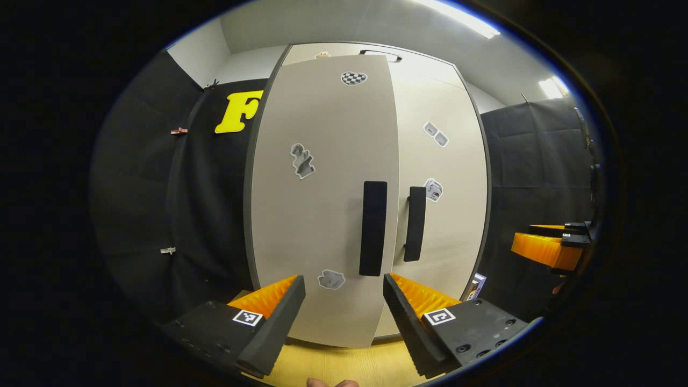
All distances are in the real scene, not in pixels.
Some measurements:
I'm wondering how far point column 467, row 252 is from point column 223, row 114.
About 47.8 inches
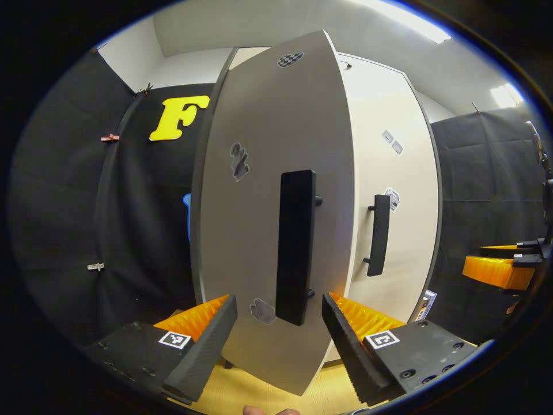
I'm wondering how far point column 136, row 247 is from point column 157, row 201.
About 11.0 inches
